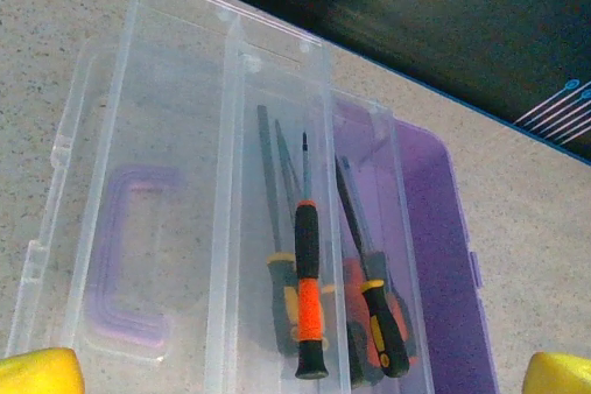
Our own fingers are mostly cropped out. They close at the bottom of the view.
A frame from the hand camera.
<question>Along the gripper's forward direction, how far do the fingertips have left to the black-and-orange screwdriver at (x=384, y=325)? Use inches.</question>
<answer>6.0</answer>
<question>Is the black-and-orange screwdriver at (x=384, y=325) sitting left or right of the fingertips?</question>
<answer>right</answer>
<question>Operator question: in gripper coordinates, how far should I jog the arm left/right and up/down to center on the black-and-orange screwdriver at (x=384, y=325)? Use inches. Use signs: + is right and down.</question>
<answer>[2.0, 4.8]</answer>
